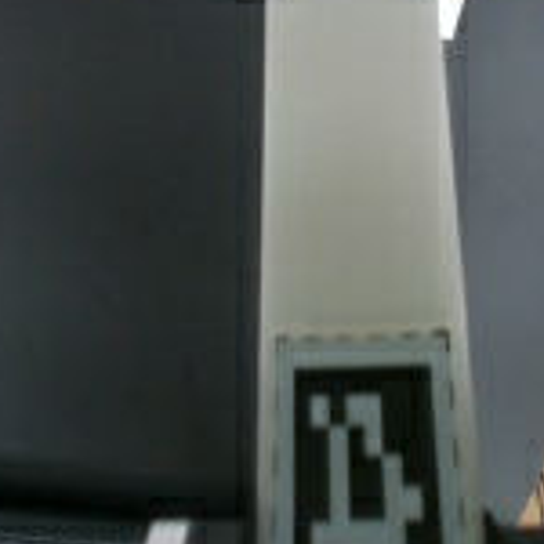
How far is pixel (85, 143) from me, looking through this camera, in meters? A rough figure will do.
0.32
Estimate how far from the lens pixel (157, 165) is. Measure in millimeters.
328
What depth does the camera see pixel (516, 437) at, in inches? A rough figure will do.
17
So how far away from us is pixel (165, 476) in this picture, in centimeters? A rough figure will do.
46
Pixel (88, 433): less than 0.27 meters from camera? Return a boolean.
false
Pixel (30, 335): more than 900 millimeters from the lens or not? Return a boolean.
false
